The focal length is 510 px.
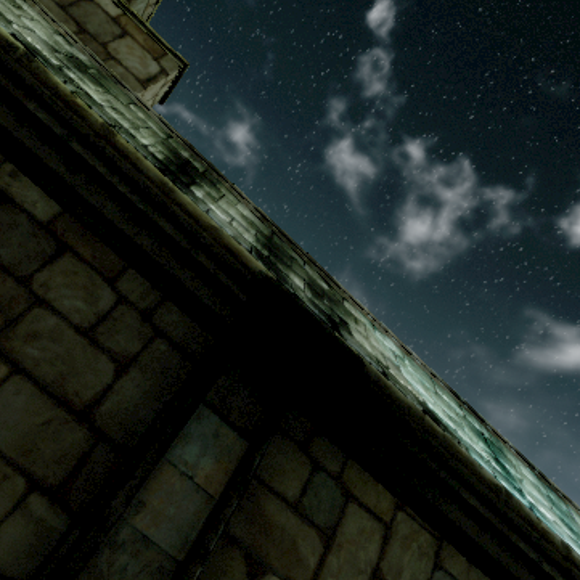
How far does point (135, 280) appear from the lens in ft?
9.29

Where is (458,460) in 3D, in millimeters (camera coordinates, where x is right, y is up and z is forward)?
(1048, -1027, 3266)

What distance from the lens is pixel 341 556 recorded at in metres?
2.92

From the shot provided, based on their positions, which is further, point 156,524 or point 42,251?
point 42,251

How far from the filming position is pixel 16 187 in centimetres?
266

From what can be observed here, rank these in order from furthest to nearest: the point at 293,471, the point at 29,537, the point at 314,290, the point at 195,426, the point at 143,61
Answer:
the point at 143,61 > the point at 314,290 > the point at 293,471 > the point at 195,426 > the point at 29,537

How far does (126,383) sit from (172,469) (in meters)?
0.48

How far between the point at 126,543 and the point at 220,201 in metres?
2.82

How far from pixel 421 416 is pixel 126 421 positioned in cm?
173

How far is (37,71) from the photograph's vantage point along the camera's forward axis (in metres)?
2.66

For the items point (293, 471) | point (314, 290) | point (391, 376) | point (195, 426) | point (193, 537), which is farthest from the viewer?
point (314, 290)

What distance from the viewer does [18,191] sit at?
8.73ft

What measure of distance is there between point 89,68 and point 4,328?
116 inches

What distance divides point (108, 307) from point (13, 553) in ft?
3.54

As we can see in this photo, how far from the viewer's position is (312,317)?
2.69 metres

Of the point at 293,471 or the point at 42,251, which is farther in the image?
the point at 293,471

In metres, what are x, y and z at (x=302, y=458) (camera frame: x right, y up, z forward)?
(0.08, -0.92, 3.01)

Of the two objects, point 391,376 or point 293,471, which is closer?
point 293,471

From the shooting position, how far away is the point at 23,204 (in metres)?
2.65

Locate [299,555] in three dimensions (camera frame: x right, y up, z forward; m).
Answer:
(0.06, -1.33, 2.80)

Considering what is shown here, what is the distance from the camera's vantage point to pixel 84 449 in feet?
8.01

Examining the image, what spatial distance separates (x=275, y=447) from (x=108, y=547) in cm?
97

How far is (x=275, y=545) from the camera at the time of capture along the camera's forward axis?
2753 millimetres
